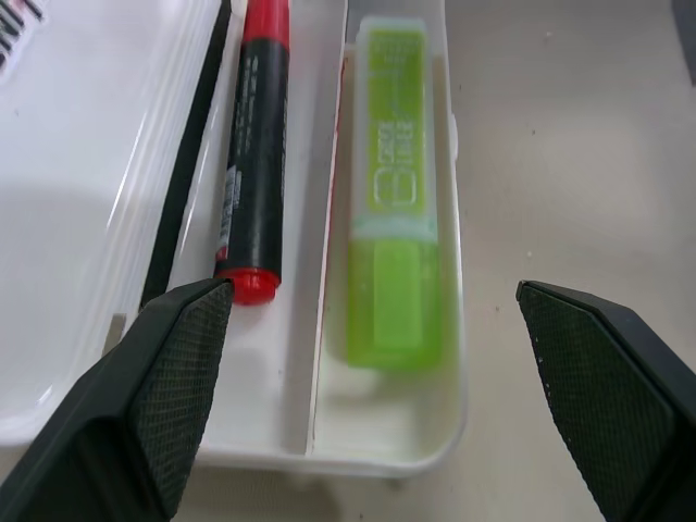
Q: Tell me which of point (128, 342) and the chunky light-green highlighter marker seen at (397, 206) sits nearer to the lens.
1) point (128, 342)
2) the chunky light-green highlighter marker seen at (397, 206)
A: 1) point (128, 342)
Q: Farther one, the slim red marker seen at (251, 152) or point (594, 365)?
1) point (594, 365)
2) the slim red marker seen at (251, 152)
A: 2) the slim red marker seen at (251, 152)
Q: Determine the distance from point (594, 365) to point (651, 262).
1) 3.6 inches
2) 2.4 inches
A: 1) 3.6 inches
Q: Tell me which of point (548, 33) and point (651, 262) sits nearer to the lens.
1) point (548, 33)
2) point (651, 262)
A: 2) point (651, 262)
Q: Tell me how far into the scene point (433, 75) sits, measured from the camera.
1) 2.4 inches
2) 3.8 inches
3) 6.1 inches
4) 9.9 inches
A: 3) 6.1 inches
